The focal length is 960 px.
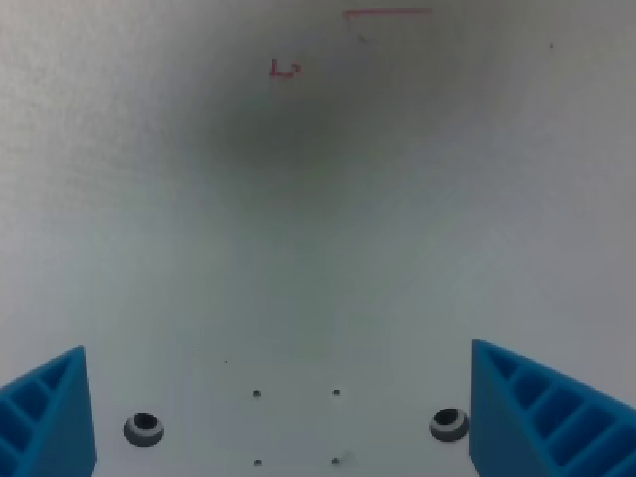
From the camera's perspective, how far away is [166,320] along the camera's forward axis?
1.371 ft

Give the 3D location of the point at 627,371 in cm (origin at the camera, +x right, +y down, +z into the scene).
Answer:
(13.8, 6.0, 44.0)

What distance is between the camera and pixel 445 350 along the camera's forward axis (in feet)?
1.414

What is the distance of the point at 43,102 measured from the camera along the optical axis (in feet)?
1.259

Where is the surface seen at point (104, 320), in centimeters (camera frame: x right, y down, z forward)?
(-9.3, 3.6, 41.6)

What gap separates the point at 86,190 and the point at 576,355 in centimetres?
22.6

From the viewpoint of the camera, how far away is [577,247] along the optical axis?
0.419 metres

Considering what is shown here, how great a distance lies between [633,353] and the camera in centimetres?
43.7

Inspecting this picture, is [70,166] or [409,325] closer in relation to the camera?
[70,166]

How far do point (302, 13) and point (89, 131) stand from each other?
96 millimetres

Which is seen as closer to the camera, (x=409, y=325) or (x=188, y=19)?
(x=188, y=19)

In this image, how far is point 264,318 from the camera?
0.421 meters

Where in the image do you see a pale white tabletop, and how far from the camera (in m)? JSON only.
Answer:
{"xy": [266, 191], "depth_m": 0.402}

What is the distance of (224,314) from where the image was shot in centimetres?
41.9

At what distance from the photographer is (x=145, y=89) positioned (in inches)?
15.15

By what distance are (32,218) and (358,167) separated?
13.7 cm
